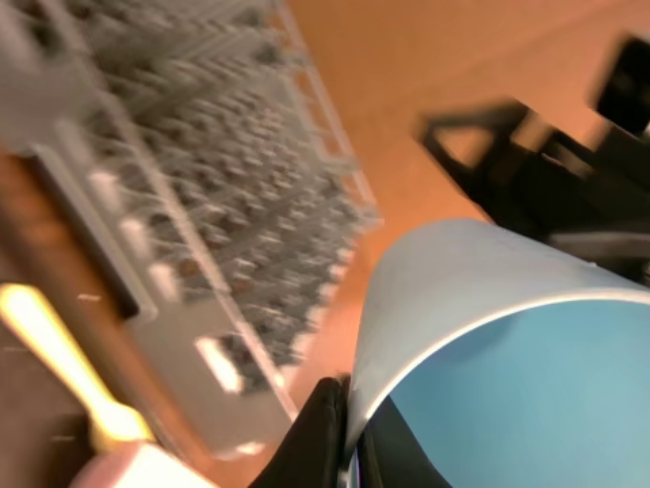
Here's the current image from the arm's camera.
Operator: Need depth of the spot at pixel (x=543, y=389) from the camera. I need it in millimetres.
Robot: 130 millimetres.
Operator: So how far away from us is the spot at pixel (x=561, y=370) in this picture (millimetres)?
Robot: 127 millimetres.
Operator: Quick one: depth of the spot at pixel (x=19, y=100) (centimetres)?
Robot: 30.6 centimetres.
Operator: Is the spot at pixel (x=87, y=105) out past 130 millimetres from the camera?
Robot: Yes.
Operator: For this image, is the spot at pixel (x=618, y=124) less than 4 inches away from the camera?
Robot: No.
